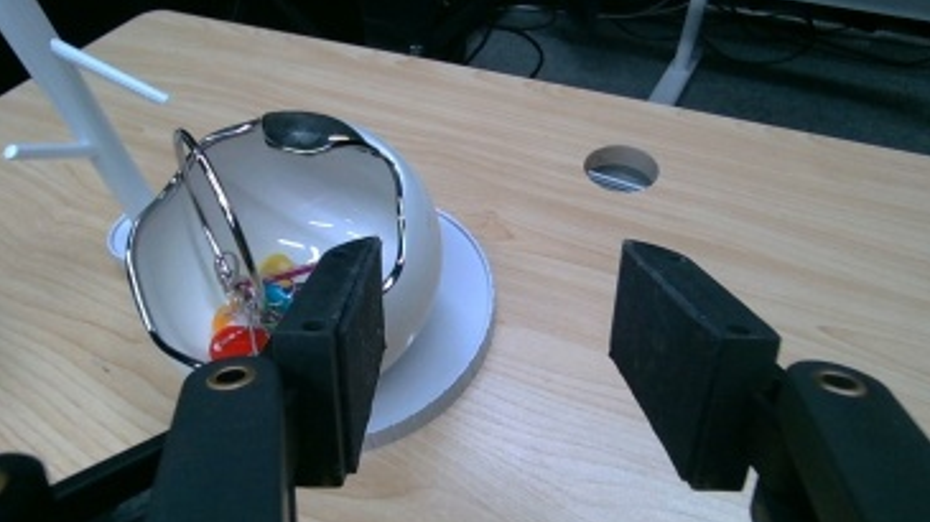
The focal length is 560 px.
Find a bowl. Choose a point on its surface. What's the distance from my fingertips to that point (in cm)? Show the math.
Where the fingertips would meet: at (498, 296), depth ≈ 11.2 cm
Bowl: at (289, 184), depth ≈ 28.0 cm
Forward = object depth - fingertip depth = 28.0 - 11.2 = 16.8 cm
Right of the fingertips ≈ -9.3 cm
Down from the fingertips ≈ -4.7 cm
Straight-line distance = √(forward² + right² + down²) = √(16.8² + (-9.3)² + (-4.7)²) = 19.8 cm
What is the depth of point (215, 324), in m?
0.262
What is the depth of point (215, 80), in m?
0.494
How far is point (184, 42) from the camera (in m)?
0.546
